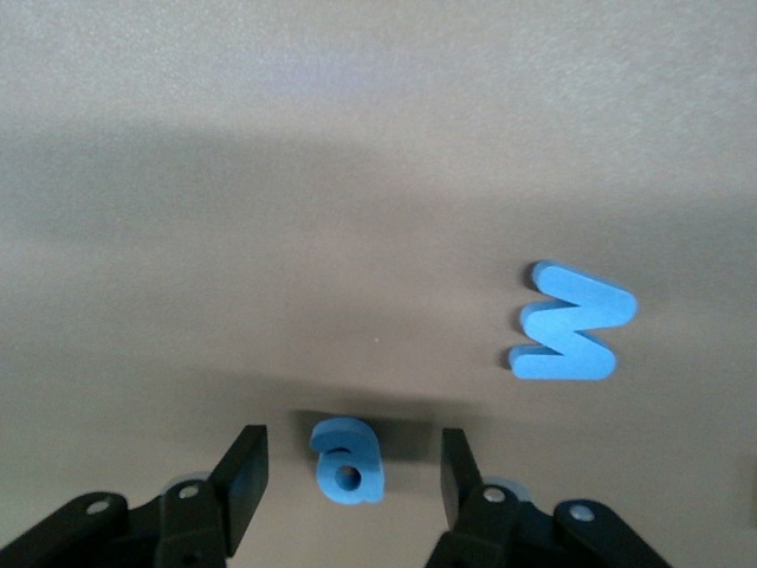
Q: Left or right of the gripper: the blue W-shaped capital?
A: right
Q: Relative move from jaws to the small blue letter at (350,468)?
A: Approximately 0.2 centimeters to the left, 0.6 centimeters down and 0.7 centimeters forward.
